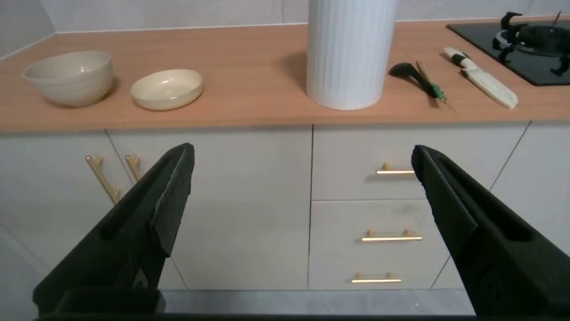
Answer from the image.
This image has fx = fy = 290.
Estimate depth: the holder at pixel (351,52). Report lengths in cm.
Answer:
42.3 cm
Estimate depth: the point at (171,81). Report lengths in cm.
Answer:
57.5 cm
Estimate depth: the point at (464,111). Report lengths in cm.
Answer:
48.2 cm
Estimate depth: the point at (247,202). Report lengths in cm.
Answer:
63.5 cm
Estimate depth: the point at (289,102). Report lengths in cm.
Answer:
50.6 cm
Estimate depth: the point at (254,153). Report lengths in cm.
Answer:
54.3 cm
